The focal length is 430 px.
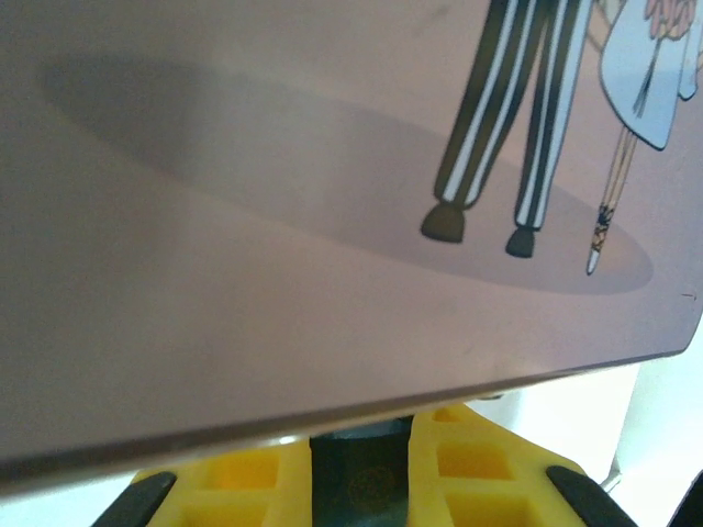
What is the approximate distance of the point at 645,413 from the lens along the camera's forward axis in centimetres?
51.9

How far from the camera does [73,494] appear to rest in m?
0.11

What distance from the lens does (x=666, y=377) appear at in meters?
0.50

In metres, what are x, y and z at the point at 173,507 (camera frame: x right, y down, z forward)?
(-0.023, 0.031, 0.054)

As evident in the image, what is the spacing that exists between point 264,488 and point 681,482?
2.073 ft

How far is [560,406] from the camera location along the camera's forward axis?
1.109 ft

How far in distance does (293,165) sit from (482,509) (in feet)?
0.16

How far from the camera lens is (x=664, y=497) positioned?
0.51 metres

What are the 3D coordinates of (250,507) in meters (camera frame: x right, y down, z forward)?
(-0.013, 0.032, 0.056)

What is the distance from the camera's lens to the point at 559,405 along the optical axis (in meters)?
0.34

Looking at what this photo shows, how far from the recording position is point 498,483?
0.06m

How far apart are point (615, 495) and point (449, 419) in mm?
632

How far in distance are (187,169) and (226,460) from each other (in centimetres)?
4.7

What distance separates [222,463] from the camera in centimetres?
6.5

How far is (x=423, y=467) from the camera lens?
64mm

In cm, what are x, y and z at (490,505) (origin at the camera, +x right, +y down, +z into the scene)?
(1.8, 3.1, 5.5)
